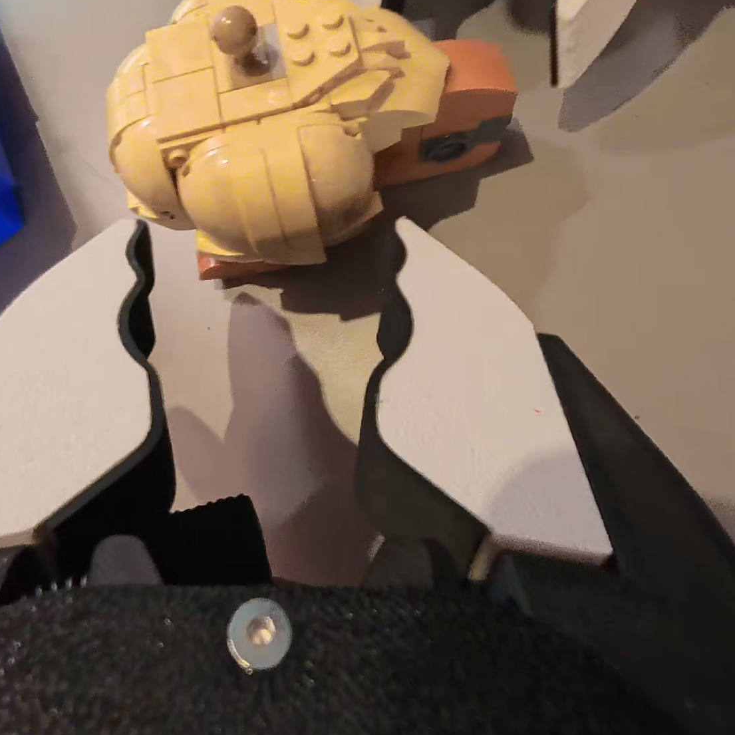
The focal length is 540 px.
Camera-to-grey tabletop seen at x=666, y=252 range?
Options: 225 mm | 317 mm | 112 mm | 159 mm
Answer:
159 mm
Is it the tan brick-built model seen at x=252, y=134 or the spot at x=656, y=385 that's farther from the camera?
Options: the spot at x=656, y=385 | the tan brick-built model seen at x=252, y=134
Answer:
the spot at x=656, y=385
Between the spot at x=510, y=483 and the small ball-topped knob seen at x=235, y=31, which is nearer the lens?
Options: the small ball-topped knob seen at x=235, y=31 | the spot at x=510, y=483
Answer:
the spot at x=510, y=483
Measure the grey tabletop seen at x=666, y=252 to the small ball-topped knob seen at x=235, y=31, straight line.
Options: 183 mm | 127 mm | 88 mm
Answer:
127 mm
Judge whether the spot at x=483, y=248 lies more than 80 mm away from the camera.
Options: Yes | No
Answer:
Yes
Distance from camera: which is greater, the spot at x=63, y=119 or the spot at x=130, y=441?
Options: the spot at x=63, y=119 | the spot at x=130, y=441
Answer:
the spot at x=63, y=119
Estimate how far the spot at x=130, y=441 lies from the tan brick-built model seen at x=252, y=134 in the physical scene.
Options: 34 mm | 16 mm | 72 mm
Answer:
72 mm
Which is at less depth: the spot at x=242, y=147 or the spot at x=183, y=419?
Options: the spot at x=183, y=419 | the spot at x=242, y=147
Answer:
the spot at x=242, y=147
